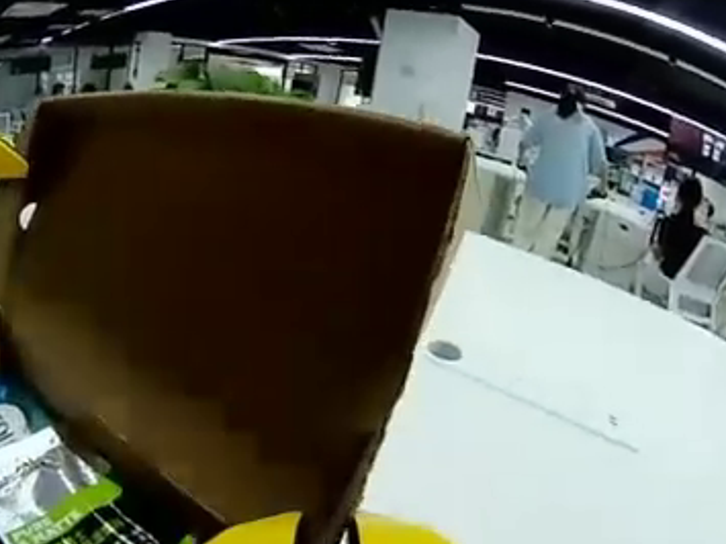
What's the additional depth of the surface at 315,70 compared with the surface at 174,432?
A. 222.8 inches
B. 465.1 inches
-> A
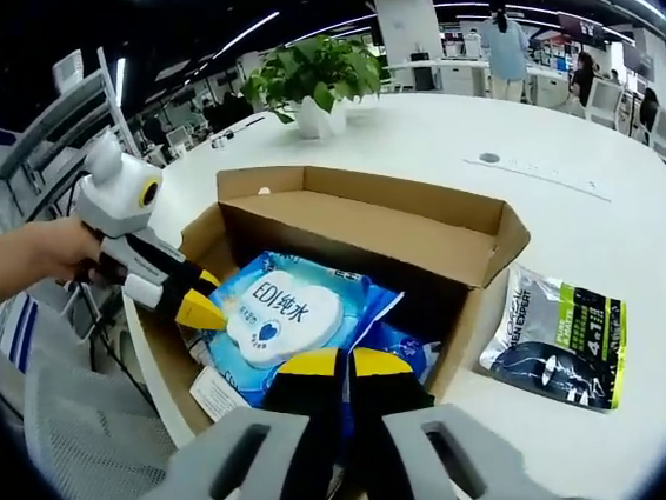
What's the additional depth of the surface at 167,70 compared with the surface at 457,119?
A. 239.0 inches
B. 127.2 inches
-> B
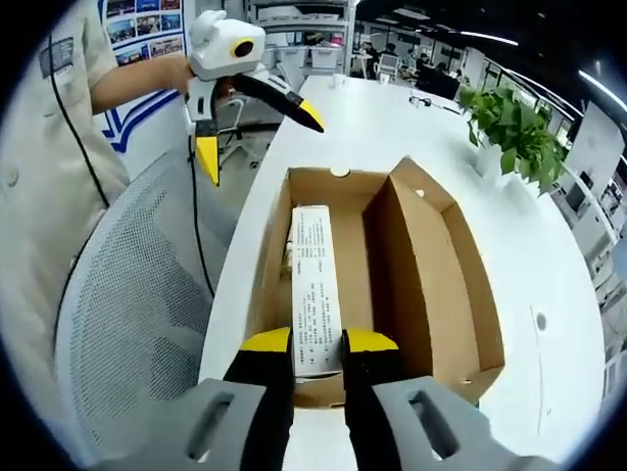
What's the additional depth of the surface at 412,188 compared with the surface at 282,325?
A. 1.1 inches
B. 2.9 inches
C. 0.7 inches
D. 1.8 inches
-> B
